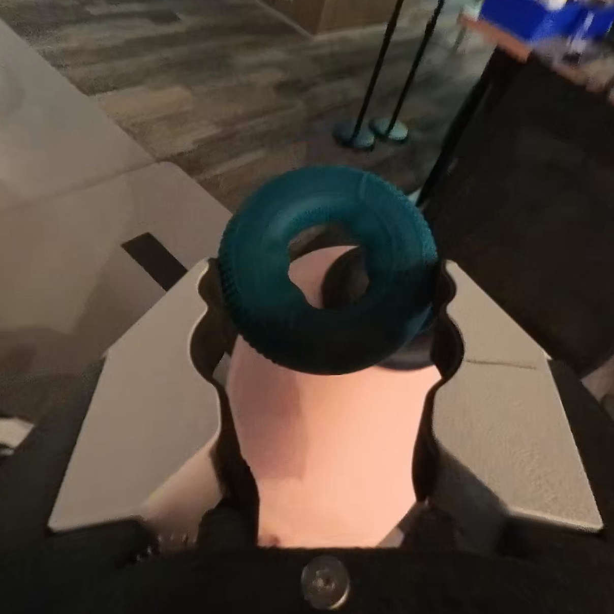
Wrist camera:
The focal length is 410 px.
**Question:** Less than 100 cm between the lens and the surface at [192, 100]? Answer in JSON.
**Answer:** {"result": false}

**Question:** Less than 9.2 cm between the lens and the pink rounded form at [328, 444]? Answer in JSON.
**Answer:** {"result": false}

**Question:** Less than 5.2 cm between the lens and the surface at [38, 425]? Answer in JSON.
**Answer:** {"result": false}

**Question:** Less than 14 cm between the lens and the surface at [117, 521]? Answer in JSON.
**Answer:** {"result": true}

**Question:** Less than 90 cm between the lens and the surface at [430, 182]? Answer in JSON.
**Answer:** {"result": false}

